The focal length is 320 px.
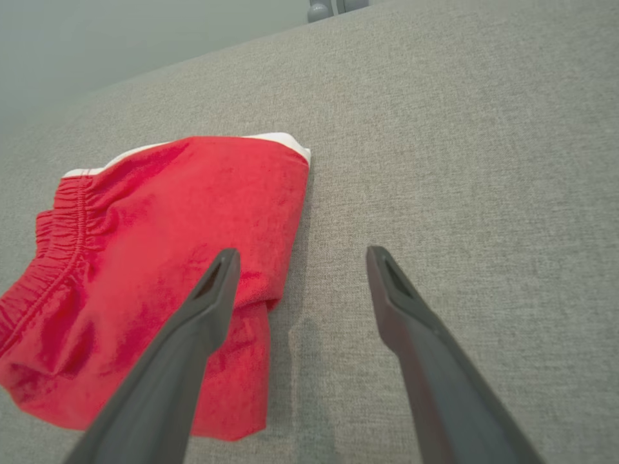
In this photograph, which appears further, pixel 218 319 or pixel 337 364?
pixel 337 364

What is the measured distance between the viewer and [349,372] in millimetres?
148

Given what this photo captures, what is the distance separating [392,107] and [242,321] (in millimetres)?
167

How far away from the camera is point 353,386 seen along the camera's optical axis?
0.145 meters

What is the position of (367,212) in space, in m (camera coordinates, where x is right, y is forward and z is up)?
(0.032, 0.180, 0.010)

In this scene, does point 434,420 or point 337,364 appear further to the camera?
point 337,364

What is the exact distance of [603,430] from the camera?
0.117 metres

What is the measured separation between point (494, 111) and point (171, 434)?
0.719 ft

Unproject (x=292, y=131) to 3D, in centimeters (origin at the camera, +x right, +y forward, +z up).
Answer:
(-1.2, 22.5, 7.1)

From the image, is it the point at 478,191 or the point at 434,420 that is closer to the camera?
the point at 434,420

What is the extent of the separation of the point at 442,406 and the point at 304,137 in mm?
187

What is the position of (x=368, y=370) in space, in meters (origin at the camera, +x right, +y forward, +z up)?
(0.027, 0.146, -0.063)

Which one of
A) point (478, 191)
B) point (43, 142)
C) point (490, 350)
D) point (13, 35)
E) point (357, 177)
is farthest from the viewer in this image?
point (13, 35)

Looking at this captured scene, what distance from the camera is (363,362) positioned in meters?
0.148

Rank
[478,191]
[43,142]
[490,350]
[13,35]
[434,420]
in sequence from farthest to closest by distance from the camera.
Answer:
1. [13,35]
2. [43,142]
3. [478,191]
4. [490,350]
5. [434,420]

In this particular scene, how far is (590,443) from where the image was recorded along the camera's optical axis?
117 millimetres

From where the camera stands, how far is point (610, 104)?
17.5 centimetres

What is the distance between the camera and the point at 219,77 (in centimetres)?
29.8

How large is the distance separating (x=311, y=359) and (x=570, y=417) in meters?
0.104

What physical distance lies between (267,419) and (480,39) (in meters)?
0.275

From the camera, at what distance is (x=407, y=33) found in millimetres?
253

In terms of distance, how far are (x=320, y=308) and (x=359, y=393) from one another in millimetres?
42

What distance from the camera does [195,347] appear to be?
0.071m
